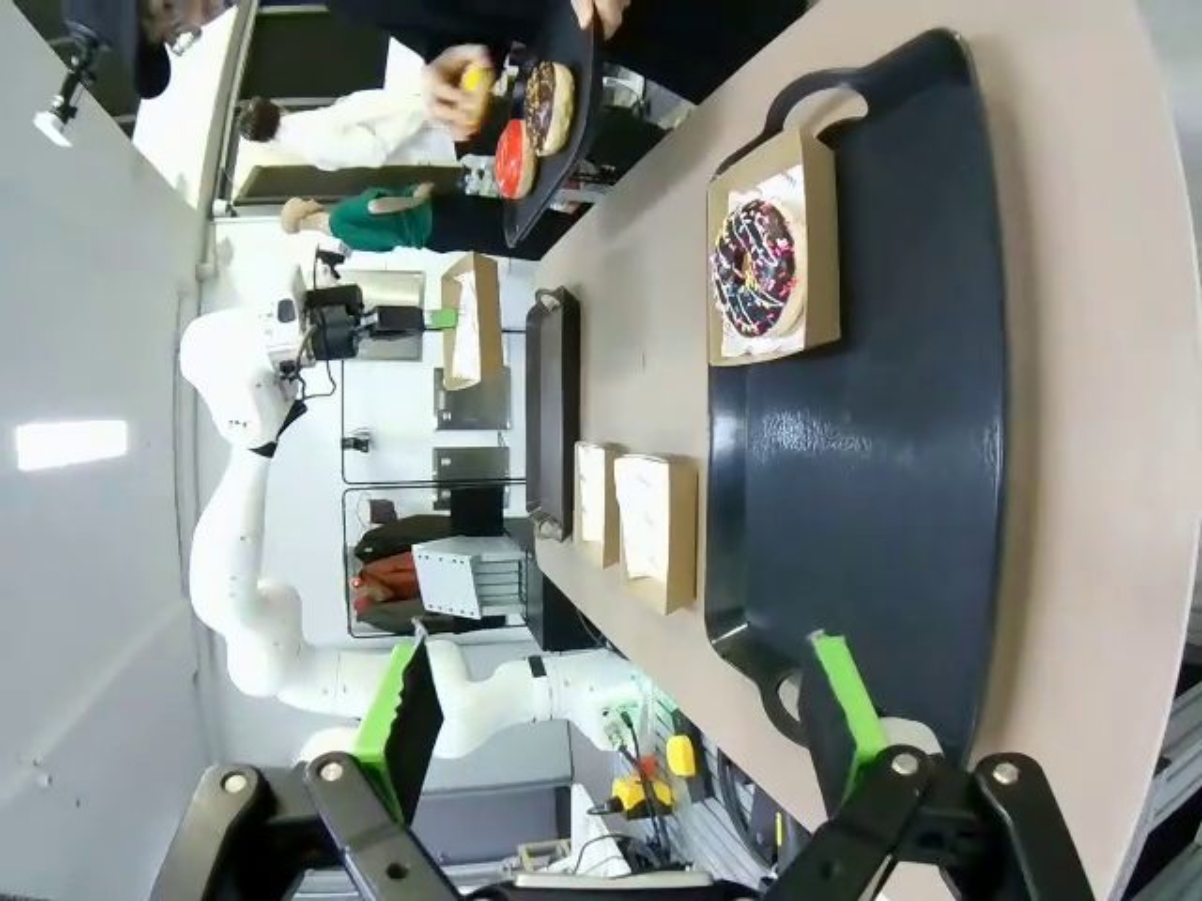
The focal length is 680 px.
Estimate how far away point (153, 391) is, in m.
3.303
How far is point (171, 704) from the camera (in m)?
3.210
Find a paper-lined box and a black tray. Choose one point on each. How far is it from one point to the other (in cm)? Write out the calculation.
Paper-lined box: at (658, 487), depth ~ 65.3 cm
Black tray: at (857, 451), depth ~ 38.8 cm
Difference across the image ~ 10.3 cm
Depth difference = 65.3 - 38.8 = 26.5 cm
Total distance = sqrt(difference across the image**2 + depth difference**2) = sqrt(10.3**2 + 26.5**2) = 28.4 cm
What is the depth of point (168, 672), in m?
3.251
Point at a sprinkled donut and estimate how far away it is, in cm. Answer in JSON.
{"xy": [754, 263], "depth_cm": 42.8}
